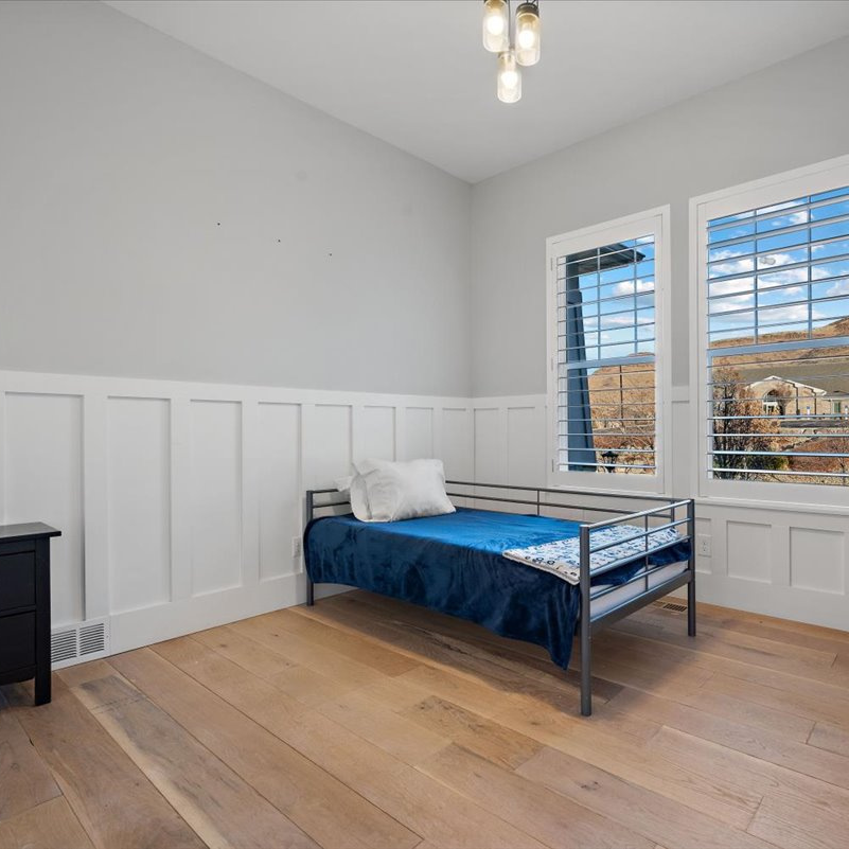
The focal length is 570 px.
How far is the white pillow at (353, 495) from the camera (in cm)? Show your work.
Endpoints: (354, 465), (364, 522)
Real span: about 31.9 cm
Span in the image = sqrt((364 - 354)^2 + (522 - 465)^2) = 58 px
Depth = focal length * real span / span in the image = 570 * 31.9 / 58 = 313.5 cm
